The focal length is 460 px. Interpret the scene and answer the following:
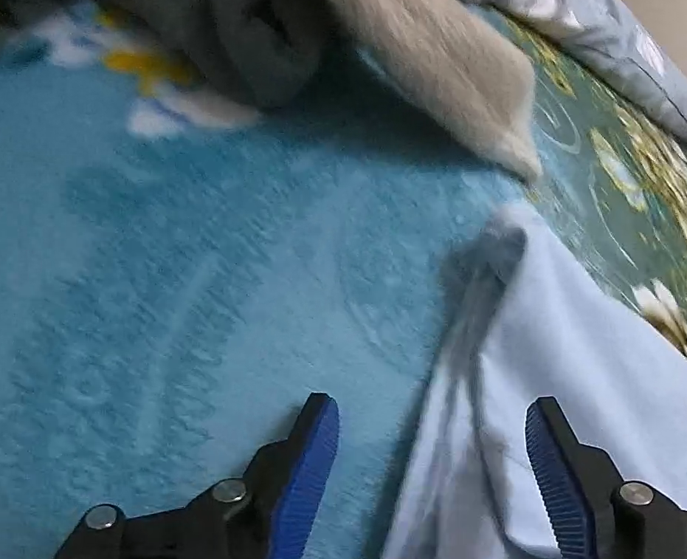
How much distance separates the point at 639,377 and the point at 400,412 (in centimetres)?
10.4

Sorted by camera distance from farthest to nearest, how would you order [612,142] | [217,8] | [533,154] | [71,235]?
[612,142] > [533,154] > [217,8] > [71,235]

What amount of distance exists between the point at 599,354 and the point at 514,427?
2.07 inches

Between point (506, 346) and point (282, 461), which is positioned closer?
point (282, 461)

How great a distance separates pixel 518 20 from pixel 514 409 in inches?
15.41

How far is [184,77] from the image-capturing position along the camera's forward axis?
15.0cm

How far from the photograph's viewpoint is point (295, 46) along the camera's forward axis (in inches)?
5.67

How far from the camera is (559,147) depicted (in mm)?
286

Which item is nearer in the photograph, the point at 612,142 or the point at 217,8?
the point at 217,8

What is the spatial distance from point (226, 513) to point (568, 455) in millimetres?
70

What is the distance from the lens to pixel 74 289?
0.105 meters

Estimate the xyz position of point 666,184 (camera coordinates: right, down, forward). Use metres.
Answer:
(0.379, -0.117, 0.430)

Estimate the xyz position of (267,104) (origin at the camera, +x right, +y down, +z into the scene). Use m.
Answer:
(-0.030, -0.065, 0.160)

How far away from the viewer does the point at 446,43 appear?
14.8 cm

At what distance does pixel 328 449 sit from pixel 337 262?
0.211 ft

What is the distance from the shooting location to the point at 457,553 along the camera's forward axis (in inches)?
4.20

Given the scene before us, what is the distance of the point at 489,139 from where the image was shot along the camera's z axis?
19.3 cm

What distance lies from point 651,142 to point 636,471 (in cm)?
51.7

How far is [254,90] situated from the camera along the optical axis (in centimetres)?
15.2

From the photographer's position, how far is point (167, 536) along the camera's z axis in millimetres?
70

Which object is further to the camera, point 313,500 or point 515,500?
point 515,500

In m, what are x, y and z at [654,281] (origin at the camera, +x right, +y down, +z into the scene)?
(0.233, 0.001, 0.283)

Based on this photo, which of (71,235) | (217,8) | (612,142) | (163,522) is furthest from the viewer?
(612,142)
